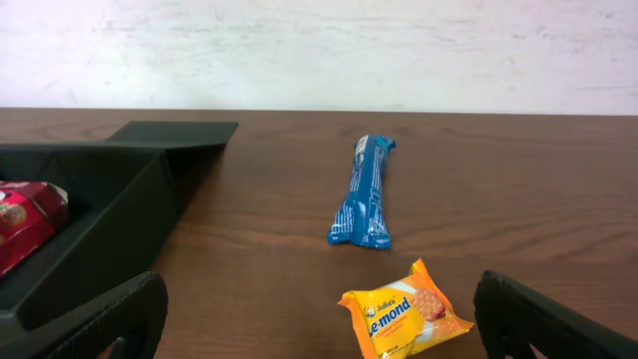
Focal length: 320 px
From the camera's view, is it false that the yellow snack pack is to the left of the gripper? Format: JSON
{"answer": "yes"}
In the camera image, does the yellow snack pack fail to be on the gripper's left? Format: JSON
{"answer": "yes"}
